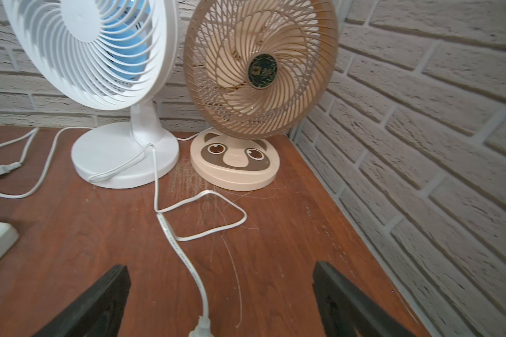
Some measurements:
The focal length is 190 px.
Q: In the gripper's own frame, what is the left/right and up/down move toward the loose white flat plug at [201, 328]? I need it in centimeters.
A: 2.8 to the left, 16.1 down
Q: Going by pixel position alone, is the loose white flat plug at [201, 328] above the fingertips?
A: no
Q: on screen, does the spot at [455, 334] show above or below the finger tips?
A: below
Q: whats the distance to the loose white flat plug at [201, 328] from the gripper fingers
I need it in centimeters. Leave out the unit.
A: 17.3
